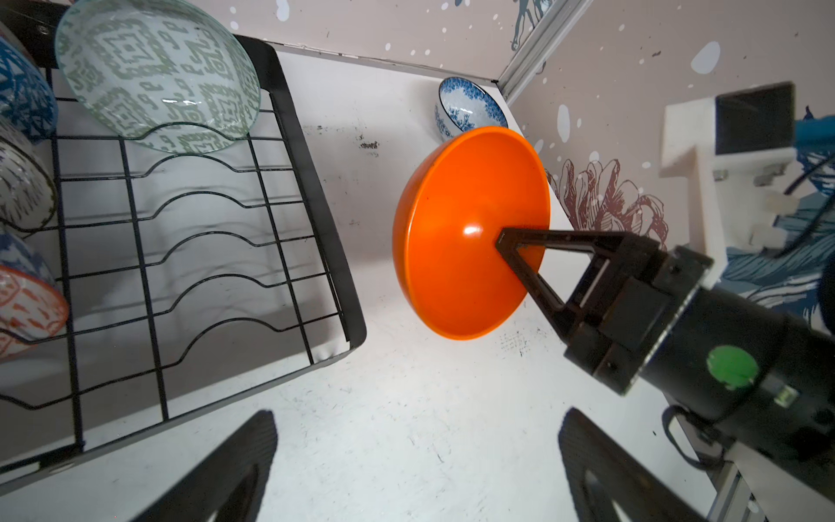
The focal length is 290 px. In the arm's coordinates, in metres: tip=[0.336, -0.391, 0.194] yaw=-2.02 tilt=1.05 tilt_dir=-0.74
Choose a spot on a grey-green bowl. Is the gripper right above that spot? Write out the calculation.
Grey-green bowl: at (158, 76)
Spot straight below the gripper: (316, 428)
Error right in the picture ~ -0.181 m
Error up in the picture ~ 0.248 m
Picture right, in the arm's axes = (cos(yaw), sin(yaw)) = (cos(-2.02), sin(-2.02)) = (-0.434, -0.901)
Picture up, in the arm's axes = (-sin(yaw), cos(yaw)) = (0.901, -0.434)
Move = error right * picture right + error up * picture up = -0.181 * (-0.434, -0.901) + 0.248 * (0.901, -0.434) = (0.302, 0.055) m
New position = tip + move = (0.336, -0.391) + (0.302, 0.055) = (0.638, -0.336) m
Distance to move = sqrt(0.302**2 + 0.055**2) = 0.307 m
Lined up (within 0.02 m)? 0.307 >= 0.02, so no
